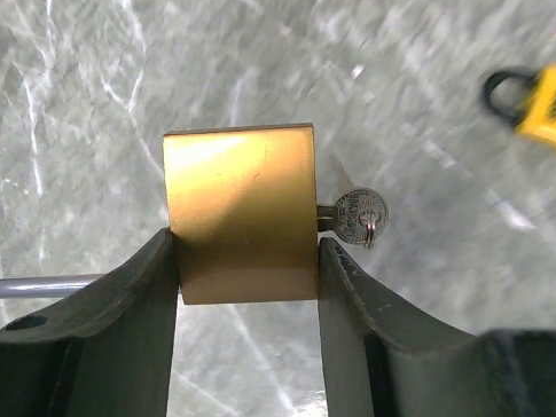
What's the distance from my viewpoint to pixel (447, 15)?
approx. 29.4cm
Is the separation between pixel (363, 231) and the camera under 23cm?
yes
What is the depth value of pixel (86, 386)?
approx. 6.6cm
From this vantage point, how far off is pixel (341, 332)?
approx. 9.7cm
Is the gap between the camera and pixel (435, 220) smaller than 54cm?
yes
distance camera pixel (88, 112)
approx. 30.4cm
Could you estimate how far pixel (118, 211) is from the camera?
approx. 29.9cm
